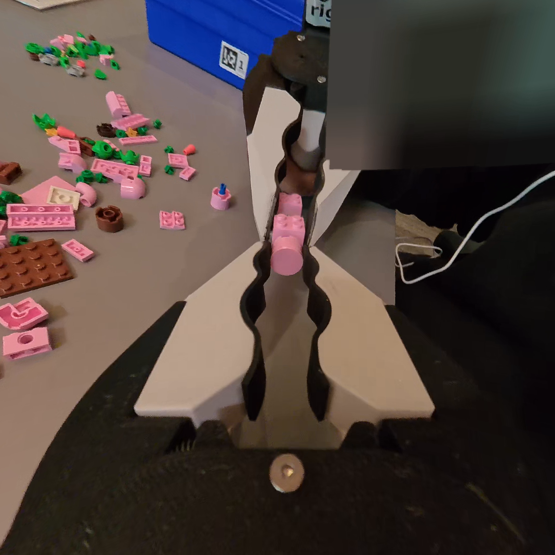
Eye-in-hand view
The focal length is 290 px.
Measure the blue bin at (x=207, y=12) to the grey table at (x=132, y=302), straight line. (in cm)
39.5

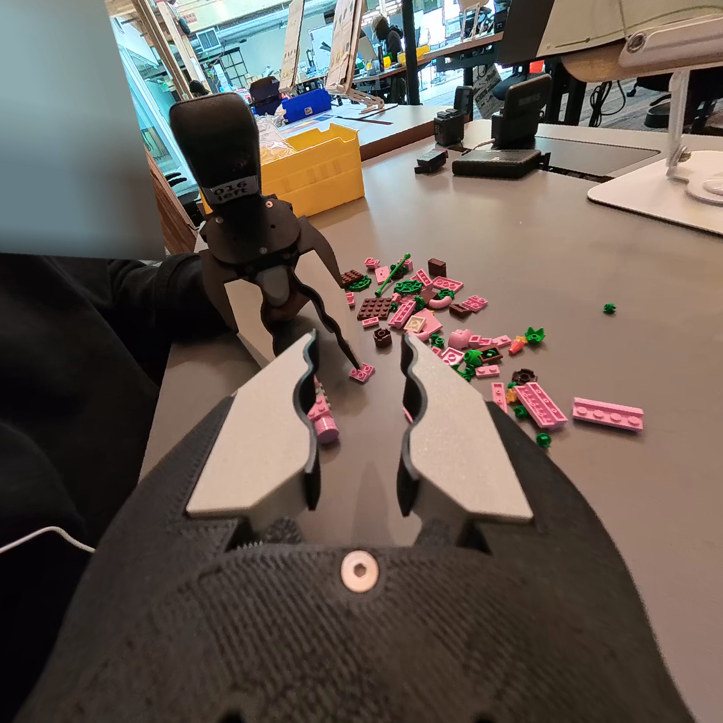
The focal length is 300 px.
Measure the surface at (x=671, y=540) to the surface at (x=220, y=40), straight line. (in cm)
736.4

